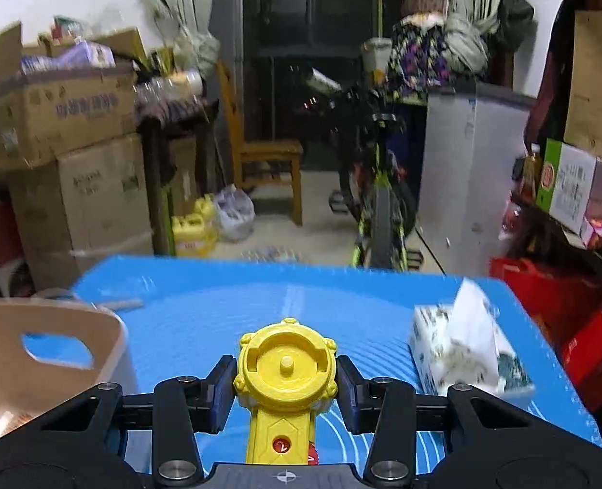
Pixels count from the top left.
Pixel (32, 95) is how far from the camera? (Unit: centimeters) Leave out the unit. 61.0
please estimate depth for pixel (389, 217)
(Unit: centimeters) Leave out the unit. 79.4
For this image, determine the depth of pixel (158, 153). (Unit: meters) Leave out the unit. 1.211
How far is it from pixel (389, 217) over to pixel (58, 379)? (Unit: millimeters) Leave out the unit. 705
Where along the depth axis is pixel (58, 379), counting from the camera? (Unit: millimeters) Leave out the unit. 252
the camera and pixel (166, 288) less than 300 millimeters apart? nope
